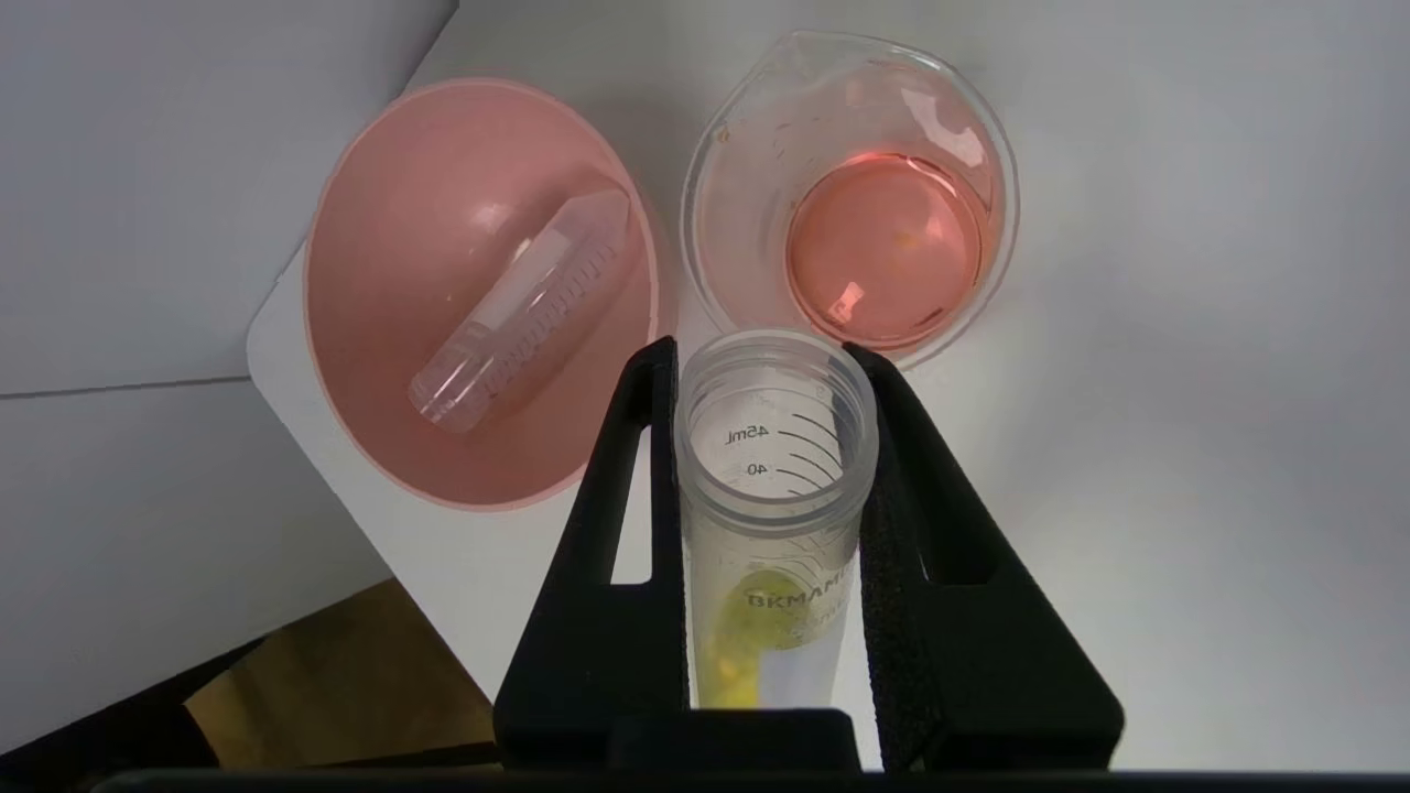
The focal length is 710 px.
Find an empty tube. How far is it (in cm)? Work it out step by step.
Pixel: (524, 308)
Edges: (497, 281), (556, 333)
Size in pixels = sqrt((556 - 497)**2 + (333 - 281)**2) = 79 px
Physical size ~ 3.1 cm
Depth = focal length * physical size / size in pixels = 710 * 3.1 / 79 = 27.9 cm
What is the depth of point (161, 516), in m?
0.463
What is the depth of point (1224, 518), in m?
0.238
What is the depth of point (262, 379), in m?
0.394
